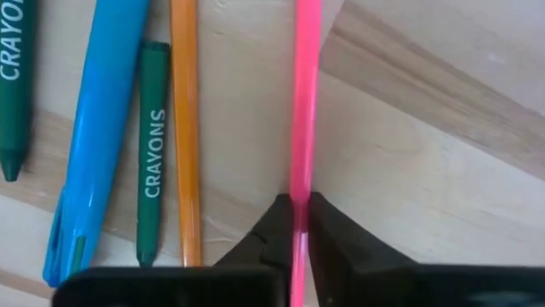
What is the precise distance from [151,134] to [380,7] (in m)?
0.077

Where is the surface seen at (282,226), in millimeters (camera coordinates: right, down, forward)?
(3, 20, 78)

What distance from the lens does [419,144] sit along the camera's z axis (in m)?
0.099

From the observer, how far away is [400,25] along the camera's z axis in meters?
0.086

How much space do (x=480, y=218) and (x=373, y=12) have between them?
0.086 m

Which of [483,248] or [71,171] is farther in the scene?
[483,248]

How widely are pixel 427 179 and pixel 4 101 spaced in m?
0.138

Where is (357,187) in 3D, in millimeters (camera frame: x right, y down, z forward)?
(30, 12, 103)

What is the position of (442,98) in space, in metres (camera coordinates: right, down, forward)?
(0.055, -0.018, 0.094)

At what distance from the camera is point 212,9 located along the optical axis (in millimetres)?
80

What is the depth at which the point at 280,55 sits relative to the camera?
86 mm

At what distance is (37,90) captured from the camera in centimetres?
8.6

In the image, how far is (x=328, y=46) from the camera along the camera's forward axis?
8.7 cm

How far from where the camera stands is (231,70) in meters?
0.086

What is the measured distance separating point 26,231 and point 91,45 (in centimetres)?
7.3

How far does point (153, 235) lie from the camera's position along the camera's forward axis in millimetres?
100

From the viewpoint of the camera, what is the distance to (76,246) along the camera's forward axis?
9.7 centimetres

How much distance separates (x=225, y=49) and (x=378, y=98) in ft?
0.163

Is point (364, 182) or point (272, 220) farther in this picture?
point (364, 182)

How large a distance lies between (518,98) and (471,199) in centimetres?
3.7

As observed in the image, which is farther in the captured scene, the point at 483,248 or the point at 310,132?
the point at 483,248
